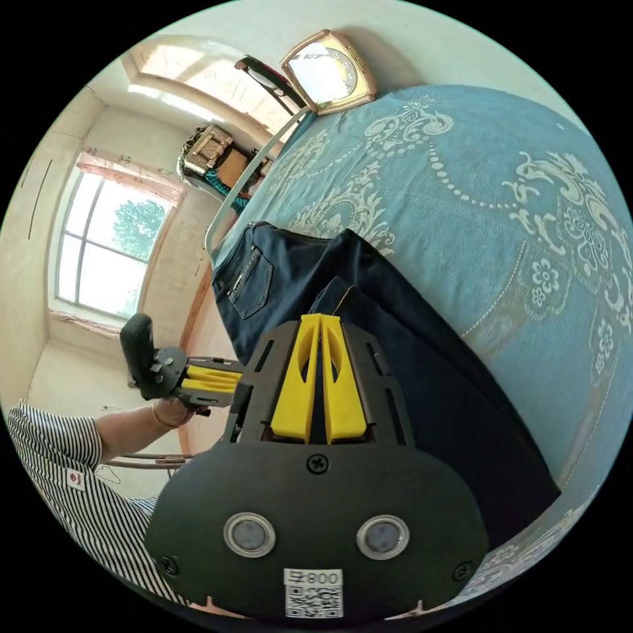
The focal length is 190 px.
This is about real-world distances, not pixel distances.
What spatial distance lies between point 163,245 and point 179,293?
115.8 cm

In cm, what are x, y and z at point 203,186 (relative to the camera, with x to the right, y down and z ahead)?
(-181.0, -215.2, 207.2)

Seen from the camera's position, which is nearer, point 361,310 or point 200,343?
point 361,310

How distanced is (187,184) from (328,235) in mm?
3864

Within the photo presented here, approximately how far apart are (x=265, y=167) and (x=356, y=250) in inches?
116.90

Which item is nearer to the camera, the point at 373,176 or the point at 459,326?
the point at 459,326

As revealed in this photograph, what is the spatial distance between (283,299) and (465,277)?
1.222 ft

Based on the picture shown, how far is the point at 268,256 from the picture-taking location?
1.657 ft

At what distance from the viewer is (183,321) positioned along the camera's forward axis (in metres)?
3.90

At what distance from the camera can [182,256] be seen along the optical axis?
10.209 feet

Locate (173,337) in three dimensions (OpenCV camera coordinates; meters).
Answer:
(-3.751, 0.322, 3.908)

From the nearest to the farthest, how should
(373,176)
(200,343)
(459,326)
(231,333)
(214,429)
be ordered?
(459,326) → (373,176) → (231,333) → (214,429) → (200,343)

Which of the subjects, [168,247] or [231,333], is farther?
[168,247]

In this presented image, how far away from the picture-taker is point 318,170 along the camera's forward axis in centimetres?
54.5

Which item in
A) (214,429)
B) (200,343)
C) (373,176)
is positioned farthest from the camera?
(200,343)

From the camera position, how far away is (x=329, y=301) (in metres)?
0.32

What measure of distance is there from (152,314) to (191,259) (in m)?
1.65

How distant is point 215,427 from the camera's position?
219.6cm

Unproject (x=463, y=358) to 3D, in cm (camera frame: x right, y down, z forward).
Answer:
(18.2, 4.2, 19.1)

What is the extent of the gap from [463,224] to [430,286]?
0.13m

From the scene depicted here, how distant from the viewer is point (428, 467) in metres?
0.04

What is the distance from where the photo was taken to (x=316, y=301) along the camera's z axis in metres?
0.35

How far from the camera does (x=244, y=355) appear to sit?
0.50 meters
